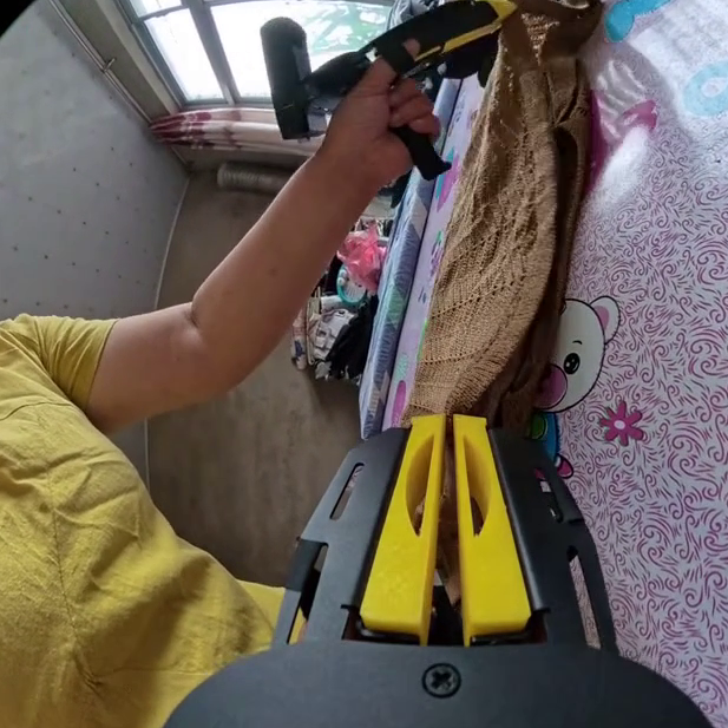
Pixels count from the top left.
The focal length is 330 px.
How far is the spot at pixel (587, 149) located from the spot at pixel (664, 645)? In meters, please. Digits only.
0.471
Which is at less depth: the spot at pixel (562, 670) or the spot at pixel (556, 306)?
spot at pixel (562, 670)
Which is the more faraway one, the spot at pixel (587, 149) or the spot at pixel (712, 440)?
spot at pixel (587, 149)
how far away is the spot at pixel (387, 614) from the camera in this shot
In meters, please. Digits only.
0.054
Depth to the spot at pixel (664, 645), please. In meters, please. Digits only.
0.090
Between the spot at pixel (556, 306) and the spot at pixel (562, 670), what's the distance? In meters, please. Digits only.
0.332
